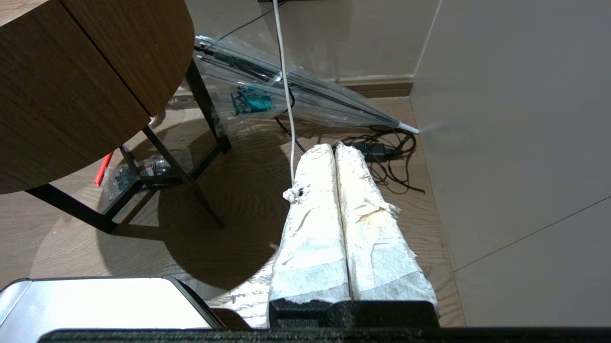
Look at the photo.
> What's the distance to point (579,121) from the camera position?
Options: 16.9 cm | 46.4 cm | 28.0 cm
28.0 cm
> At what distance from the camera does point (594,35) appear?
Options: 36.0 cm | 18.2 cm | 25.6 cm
25.6 cm
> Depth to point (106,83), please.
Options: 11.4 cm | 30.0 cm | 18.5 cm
30.0 cm
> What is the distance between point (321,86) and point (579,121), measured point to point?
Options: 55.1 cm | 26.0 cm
55.1 cm
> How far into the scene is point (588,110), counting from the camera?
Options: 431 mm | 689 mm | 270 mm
270 mm
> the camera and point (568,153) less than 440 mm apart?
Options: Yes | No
Yes
